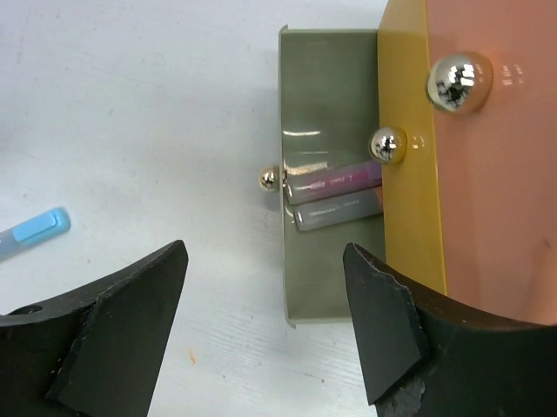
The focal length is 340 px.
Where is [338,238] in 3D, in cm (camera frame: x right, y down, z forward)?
(5.2, 2.2, 29.9)

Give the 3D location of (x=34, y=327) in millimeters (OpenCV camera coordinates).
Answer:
(-42, 20, 58)

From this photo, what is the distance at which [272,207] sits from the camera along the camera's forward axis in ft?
1.091

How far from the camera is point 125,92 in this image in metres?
0.351

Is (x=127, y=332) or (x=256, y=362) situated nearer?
(x=127, y=332)

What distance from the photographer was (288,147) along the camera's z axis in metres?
0.317

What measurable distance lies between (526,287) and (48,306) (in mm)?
134

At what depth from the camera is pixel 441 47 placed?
6.13 inches

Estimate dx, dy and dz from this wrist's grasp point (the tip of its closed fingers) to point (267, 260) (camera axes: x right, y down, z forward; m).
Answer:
(-0.004, 0.028, 0.176)

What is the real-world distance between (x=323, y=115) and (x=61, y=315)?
0.274 metres

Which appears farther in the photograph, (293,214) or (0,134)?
(0,134)

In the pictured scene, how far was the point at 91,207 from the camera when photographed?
0.335 meters

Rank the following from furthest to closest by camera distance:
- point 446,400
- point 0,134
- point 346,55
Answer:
1. point 0,134
2. point 346,55
3. point 446,400

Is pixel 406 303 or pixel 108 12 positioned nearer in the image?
pixel 406 303

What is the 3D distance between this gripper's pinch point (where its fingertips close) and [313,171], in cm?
17.3

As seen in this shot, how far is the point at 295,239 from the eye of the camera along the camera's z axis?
11.72 inches

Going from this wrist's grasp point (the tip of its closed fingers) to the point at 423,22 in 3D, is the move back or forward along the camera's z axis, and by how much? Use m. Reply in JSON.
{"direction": "forward", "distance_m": 0.025}

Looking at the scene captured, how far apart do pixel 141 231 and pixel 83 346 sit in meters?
0.275

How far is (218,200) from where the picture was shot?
0.334m

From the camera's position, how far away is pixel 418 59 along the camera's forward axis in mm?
180

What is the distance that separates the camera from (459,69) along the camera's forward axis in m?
0.121

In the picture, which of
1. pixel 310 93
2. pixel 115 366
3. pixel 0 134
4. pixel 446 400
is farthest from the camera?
pixel 0 134

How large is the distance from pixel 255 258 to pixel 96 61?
0.880 ft

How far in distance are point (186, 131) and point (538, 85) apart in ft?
0.986

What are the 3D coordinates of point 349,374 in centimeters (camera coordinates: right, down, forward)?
(6.5, 14.7, 31.0)

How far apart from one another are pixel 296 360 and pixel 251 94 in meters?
0.265

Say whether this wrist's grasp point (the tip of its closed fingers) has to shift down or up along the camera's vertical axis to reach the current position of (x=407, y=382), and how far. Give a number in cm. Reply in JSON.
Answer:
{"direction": "down", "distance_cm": 2.3}
